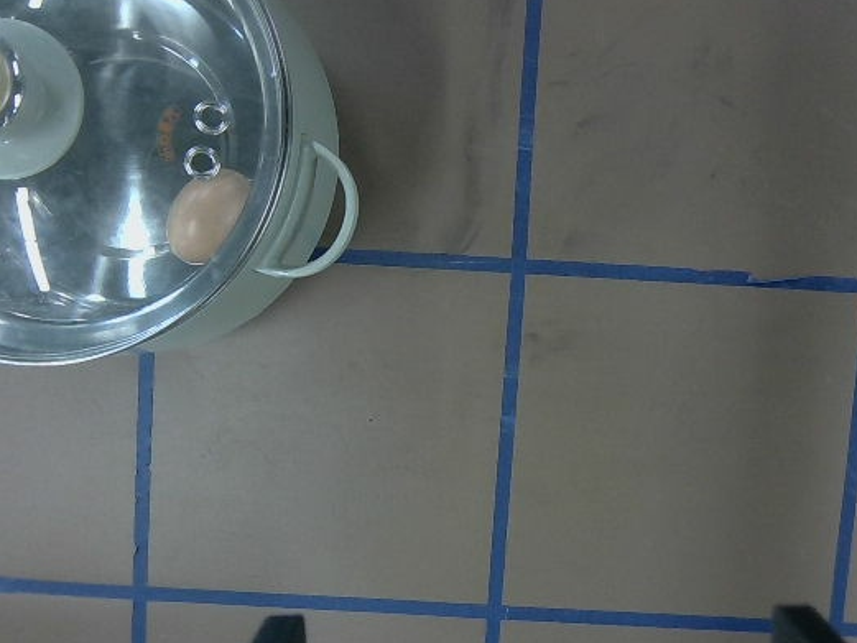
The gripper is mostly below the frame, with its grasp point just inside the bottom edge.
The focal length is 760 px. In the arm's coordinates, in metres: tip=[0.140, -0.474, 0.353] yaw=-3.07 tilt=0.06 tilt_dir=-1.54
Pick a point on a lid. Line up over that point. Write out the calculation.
Lid: pixel (119, 111)
Going straight down, the gripper lands at: (494, 414)
Error right in the picture ~ -0.212 m
Error up in the picture ~ 0.185 m
Picture right, in the arm's axes = (cos(yaw), sin(yaw)) = (cos(-3.07), sin(-3.07)) = (-0.997, -0.072)
Picture up, in the arm's axes = (-sin(yaw), cos(yaw)) = (0.072, -0.997)
Move = error right * picture right + error up * picture up = -0.212 * (-0.997, -0.072) + 0.185 * (0.072, -0.997) = (0.225, -0.169) m
Target = tip + move = (0.140, -0.474) + (0.225, -0.169) = (0.365, -0.643) m
Distance to move = sqrt(0.225**2 + (-0.169)**2) = 0.281 m
Lined up before moving (within 0.02 m)? 0.281 >= 0.02, so no
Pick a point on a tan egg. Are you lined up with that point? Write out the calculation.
Tan egg: pixel (206, 206)
Going straight down, the gripper lands at: (494, 414)
Error right in the picture ~ -0.160 m
Error up in the picture ~ 0.129 m
Picture right, in the arm's axes = (cos(yaw), sin(yaw)) = (cos(-3.07), sin(-3.07)) = (-0.997, -0.072)
Picture up, in the arm's axes = (-sin(yaw), cos(yaw)) = (0.072, -0.997)
Move = error right * picture right + error up * picture up = -0.160 * (-0.997, -0.072) + 0.129 * (0.072, -0.997) = (0.169, -0.117) m
Target = tip + move = (0.140, -0.474) + (0.169, -0.117) = (0.309, -0.591) m
Distance to move = sqrt(0.169**2 + (-0.117)**2) = 0.206 m
Lined up (within 0.02 m)? 0.206 >= 0.02, so no
